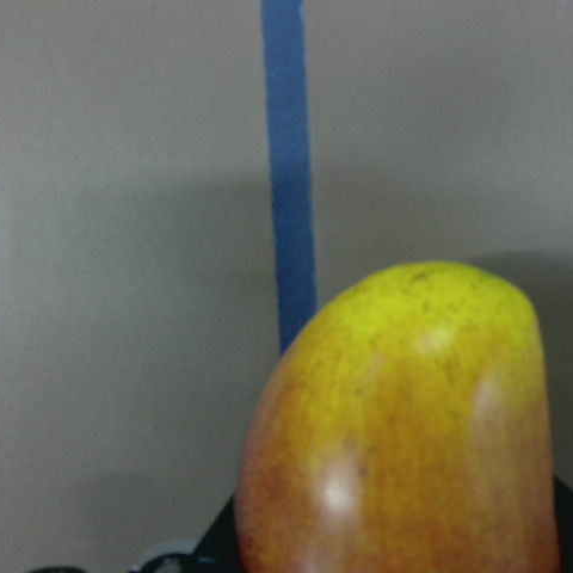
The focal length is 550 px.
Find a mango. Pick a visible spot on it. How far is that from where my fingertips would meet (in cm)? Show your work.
Where the fingertips would meet: at (394, 487), depth ≈ 16.0 cm
Mango: at (401, 418), depth ≈ 9.2 cm
Ahead = object depth - fingertip depth = 9.2 - 16.0 = -6.8 cm
Right of the fingertips ≈ -0.4 cm
Down from the fingertips ≈ -3.6 cm
Total distance = √(ahead² + right² + down²) = √((-6.8)² + (-0.4)² + (-3.6)²) = 7.7 cm
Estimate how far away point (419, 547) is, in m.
0.089
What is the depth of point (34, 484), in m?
0.145
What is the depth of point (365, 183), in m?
0.135
